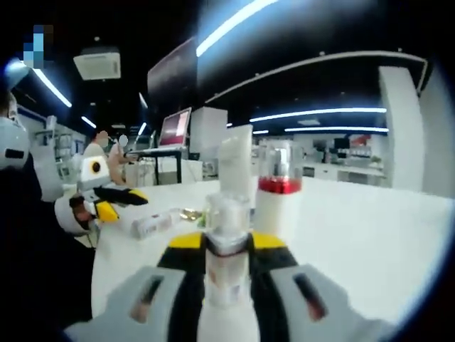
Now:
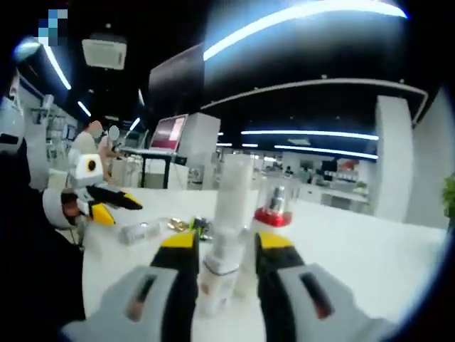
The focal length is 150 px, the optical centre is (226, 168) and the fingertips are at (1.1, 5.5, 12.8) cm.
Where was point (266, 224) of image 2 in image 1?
[273, 193]
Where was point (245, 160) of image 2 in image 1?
[239, 132]
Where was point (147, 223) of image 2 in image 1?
[158, 215]
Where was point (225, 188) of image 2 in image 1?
[224, 163]
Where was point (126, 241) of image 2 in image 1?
[138, 236]
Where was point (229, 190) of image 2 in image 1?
[228, 165]
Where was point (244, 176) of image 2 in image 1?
[242, 149]
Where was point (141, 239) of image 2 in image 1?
[153, 232]
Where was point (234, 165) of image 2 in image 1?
[230, 141]
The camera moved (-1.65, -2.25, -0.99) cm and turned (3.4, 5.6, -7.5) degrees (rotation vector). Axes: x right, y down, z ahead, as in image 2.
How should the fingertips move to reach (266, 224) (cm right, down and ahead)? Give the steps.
In image 1: (273, 193)
Lens distortion: too large to triangulate
Estimated depth ≈ 14.5 cm
Right of the camera ≈ 4.2 cm
Down from the camera ≈ 5.9 cm
Offset = (right, down, depth) − fingertips = (4.2, 5.9, 14.5) − (1.1, 5.5, 12.8) = (3.1, 0.4, 1.7) cm
If I closed now, would that point be between the fingertips? no
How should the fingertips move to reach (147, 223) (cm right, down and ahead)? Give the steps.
In image 1: (158, 215)
Lens distortion: too large to triangulate
Estimated depth ≈ 26.4 cm
Right of the camera ≈ -16.4 cm
Down from the camera ≈ 11.3 cm
Offset = (right, down, depth) − fingertips = (-16.4, 11.3, 26.4) − (1.1, 5.5, 12.8) = (-17.5, 5.8, 13.6) cm
If I closed now, would that point be between the fingertips? no
